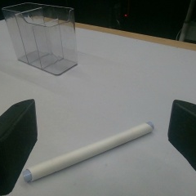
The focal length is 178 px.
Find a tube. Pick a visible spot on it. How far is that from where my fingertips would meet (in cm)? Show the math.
Where the fingertips would meet: pixel (97, 108), depth: about 11.2 cm
Tube: pixel (88, 151), depth: about 17.8 cm
Ahead = object depth - fingertip depth = 17.8 - 11.2 = 6.6 cm
Right of the fingertips: about -0.3 cm
Down from the fingertips: about 4.7 cm
Distance = sqrt(ahead^2 + right^2 + down^2) = sqrt(6.6^2 + (-0.3)^2 + 4.7^2) = 8.1 cm
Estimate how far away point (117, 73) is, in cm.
31.8
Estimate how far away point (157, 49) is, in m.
0.394
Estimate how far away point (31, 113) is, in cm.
8.8
